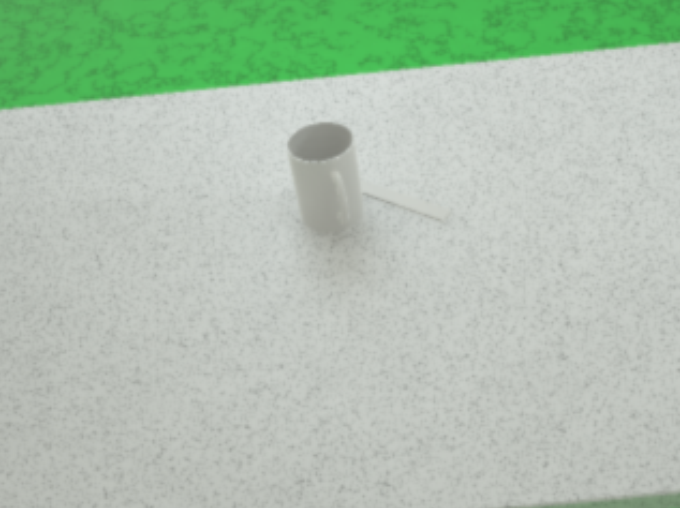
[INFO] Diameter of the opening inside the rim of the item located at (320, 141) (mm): 77
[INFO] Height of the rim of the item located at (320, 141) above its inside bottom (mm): 104
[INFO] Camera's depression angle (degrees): 43
